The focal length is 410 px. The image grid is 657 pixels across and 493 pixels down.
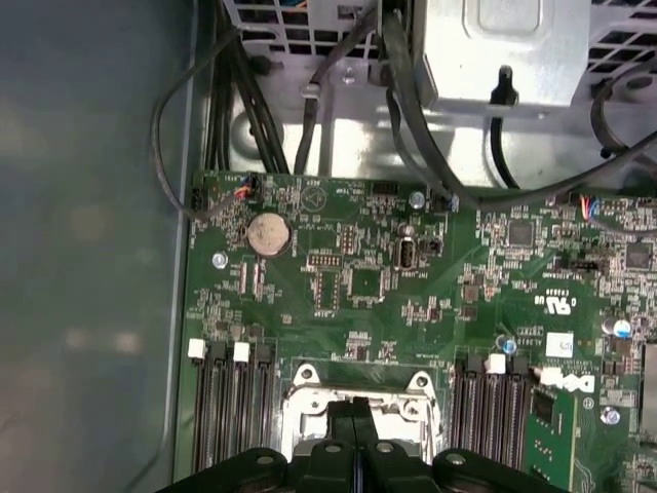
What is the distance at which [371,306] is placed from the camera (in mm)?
199

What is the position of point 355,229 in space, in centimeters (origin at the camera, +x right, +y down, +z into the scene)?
(1.4, -1.0, 20.0)

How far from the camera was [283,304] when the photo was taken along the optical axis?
0.199m

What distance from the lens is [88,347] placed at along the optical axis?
12.6 cm

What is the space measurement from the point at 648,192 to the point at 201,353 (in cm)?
23.5

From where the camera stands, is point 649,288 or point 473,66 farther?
point 649,288

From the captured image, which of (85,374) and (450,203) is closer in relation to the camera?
(85,374)

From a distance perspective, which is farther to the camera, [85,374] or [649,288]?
[649,288]

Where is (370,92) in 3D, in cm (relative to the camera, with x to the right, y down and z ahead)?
(2.3, -8.3, 21.5)

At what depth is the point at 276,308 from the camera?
0.199 m

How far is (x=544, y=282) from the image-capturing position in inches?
7.80

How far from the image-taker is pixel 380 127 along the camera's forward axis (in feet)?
0.704

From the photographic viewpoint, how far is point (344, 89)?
0.215 metres

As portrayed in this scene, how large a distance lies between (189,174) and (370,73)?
10.7cm

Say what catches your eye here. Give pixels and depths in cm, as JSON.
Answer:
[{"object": "motherboard", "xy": [359, 278], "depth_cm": 19.9}]

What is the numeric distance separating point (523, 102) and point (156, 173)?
0.136 meters

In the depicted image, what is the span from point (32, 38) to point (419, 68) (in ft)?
0.334

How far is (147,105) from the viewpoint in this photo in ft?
0.504
